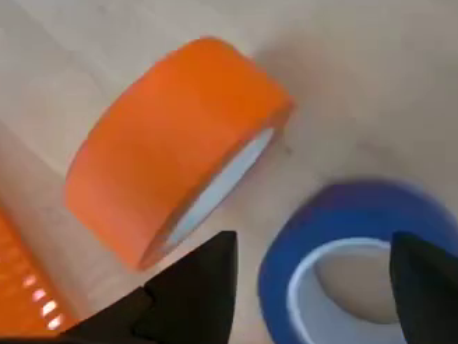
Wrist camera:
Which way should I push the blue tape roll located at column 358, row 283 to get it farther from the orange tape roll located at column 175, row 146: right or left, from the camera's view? Right.
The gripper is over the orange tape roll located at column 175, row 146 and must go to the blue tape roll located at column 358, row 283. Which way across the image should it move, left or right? Right.
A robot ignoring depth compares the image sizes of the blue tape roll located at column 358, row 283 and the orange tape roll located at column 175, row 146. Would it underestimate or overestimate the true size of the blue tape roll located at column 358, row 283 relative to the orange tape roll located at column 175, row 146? Underestimate.
